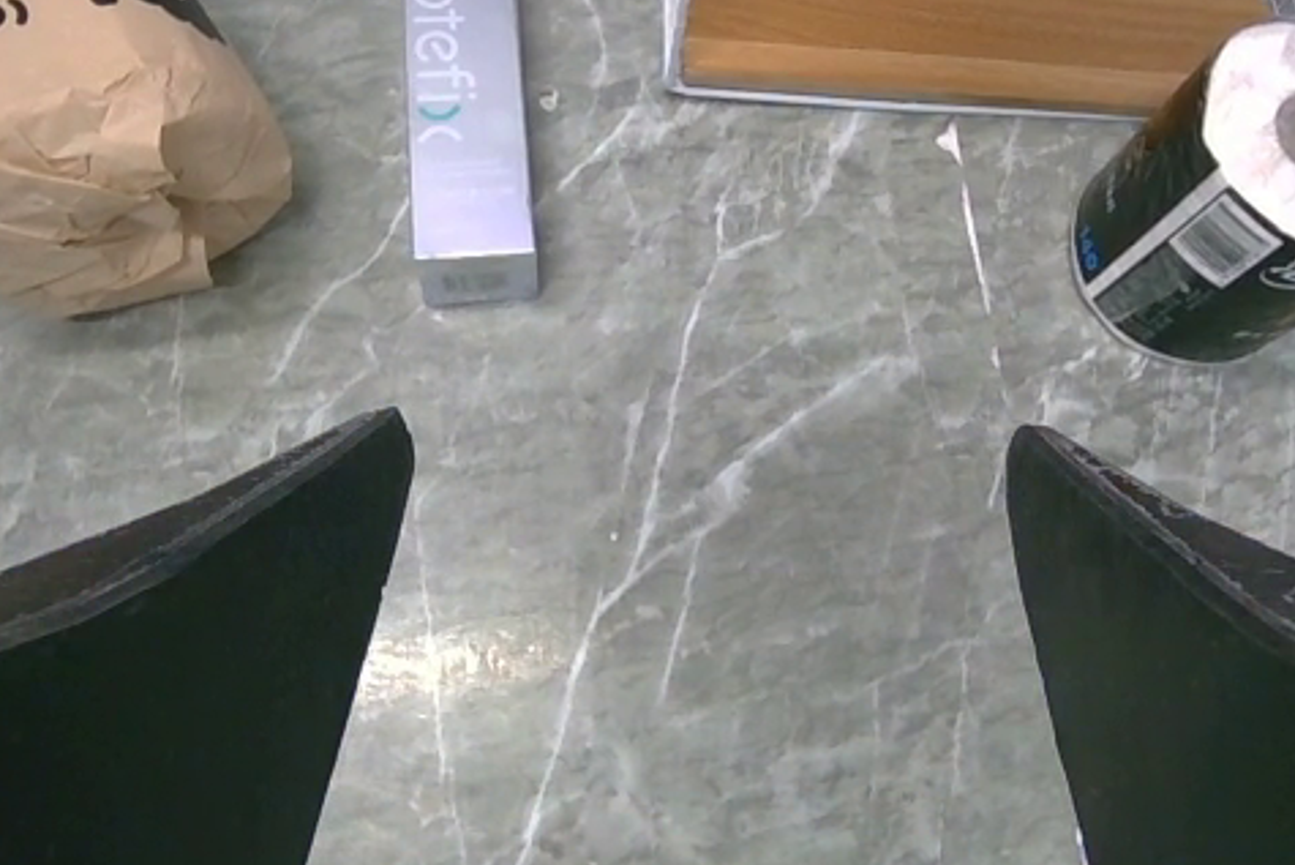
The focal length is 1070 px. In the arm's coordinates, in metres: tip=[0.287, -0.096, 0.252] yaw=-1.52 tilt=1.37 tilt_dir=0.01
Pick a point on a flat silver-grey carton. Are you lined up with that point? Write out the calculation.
Flat silver-grey carton: at (467, 94)
Where the gripper would land if lowered straight down: (606, 693)
Gap right in the picture ≈ -0.070 m
Gap up in the picture ≈ 0.208 m
Picture right, in the arm's axes = (cos(yaw), sin(yaw)) = (cos(-1.52), sin(-1.52)) = (0.051, -0.999)
Picture up, in the arm's axes = (-sin(yaw), cos(yaw)) = (0.999, 0.051)
Move = gap right × picture right + gap up × picture up = -0.070 × (0.051, -0.999) + 0.208 × (0.999, 0.051) = (0.204, 0.081) m
New position = tip + move = (0.287, -0.096) + (0.204, 0.081) = (0.491, -0.015) m
Distance to move = √(0.204² + 0.081²) = 0.219 m
Lined up (within 0.02 m)? 0.219 ≥ 0.02, so no
